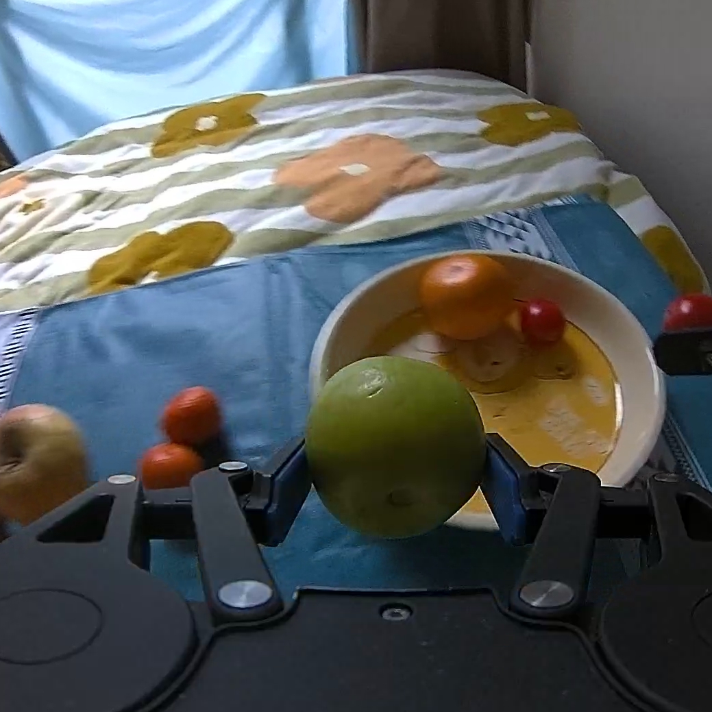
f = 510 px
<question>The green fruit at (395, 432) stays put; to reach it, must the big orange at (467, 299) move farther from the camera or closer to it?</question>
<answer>Closer.</answer>
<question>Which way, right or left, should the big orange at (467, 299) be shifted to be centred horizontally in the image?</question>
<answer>Left.</answer>
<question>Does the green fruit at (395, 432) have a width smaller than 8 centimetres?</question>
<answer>Yep.</answer>
